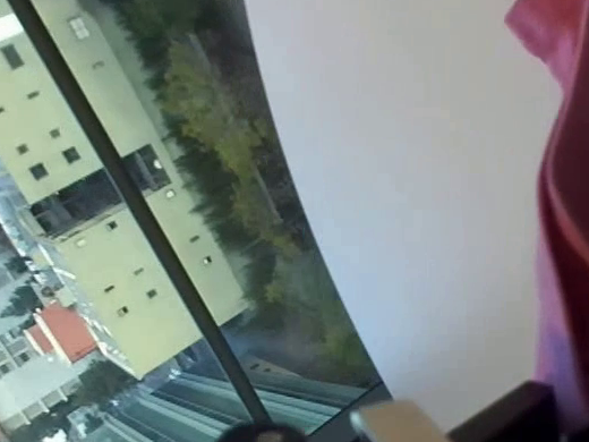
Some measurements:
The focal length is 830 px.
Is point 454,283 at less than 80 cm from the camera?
Yes.
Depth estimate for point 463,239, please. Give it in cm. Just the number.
45.6
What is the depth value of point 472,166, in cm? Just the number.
41.1
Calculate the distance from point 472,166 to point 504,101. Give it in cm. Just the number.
5.3
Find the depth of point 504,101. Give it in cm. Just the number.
36.4
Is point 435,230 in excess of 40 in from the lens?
No.
